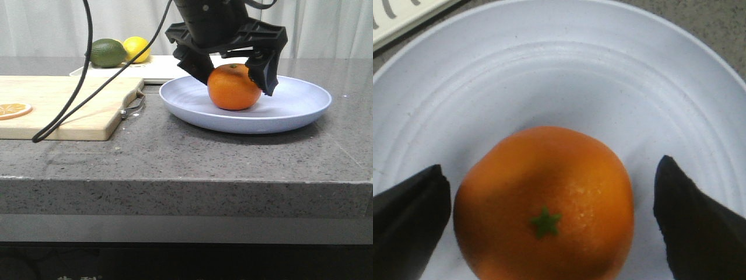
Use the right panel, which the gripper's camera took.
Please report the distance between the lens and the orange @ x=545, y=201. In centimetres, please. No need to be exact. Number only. 10
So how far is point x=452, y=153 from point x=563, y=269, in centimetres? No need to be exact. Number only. 10
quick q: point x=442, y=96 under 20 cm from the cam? yes
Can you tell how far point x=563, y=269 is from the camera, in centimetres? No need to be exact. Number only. 10
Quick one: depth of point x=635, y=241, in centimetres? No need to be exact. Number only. 16
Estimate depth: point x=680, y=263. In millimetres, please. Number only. 88
